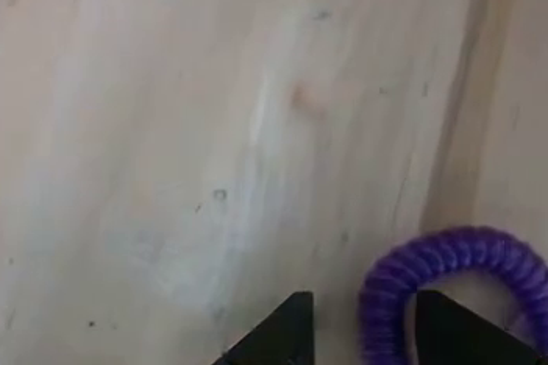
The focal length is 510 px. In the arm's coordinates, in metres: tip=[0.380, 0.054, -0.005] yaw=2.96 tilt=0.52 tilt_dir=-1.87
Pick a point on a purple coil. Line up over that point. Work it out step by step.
Purple coil: at (459, 250)
Going straight down, the gripper lands at: (376, 318)
Offset right in the image ≈ 0.016 m
Offset up in the image ≈ 0.014 m
Image right, in the arm's axes = (cos(yaw), sin(yaw)) = (cos(2.96), sin(2.96)) = (-0.984, 0.181)
Image up, in the arm's axes = (-sin(yaw), cos(yaw)) = (-0.181, -0.984)
Move = offset right × image right + offset up × image up = 0.016 × (-0.984, 0.181) + 0.014 × (-0.181, -0.984) = (-0.018, -0.011) m
New position = tip + move = (0.380, 0.054) + (-0.018, -0.011) = (0.362, 0.043) m
Length of the move = √((-0.018)² + (-0.011)²) = 0.021 m
Lined up before the move (within 0.02 m)? 0.021 ≥ 0.02, so no
